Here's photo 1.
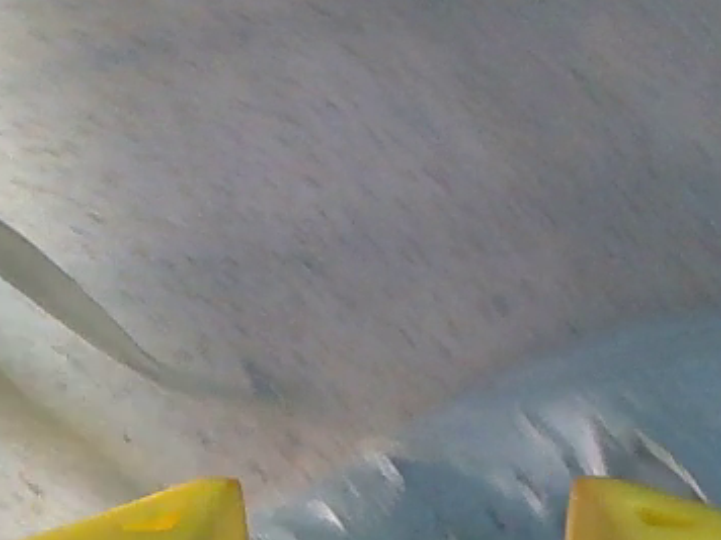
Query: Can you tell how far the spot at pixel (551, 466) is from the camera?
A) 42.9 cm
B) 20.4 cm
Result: B
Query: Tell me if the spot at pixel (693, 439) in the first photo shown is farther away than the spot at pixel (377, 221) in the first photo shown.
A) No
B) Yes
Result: A
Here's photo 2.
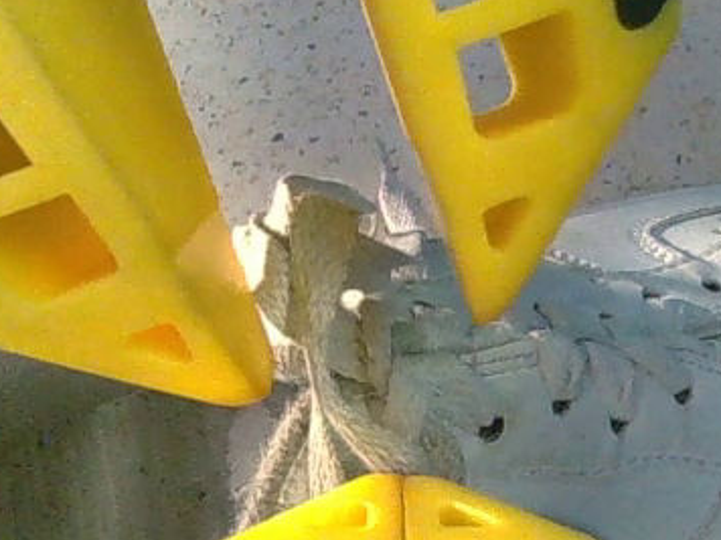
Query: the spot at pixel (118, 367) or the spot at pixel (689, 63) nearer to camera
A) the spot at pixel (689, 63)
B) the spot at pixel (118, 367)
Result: B
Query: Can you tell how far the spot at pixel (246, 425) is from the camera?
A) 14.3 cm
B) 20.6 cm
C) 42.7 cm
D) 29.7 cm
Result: B
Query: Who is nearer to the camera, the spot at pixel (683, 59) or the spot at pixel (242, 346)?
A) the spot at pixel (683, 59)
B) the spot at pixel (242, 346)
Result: B
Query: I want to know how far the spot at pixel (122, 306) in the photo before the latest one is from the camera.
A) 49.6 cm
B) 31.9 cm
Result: B
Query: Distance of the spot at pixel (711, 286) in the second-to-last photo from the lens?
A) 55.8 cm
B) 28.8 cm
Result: B
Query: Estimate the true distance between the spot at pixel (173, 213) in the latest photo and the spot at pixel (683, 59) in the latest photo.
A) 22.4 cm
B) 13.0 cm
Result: A
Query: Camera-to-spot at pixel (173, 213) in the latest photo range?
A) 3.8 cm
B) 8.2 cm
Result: B
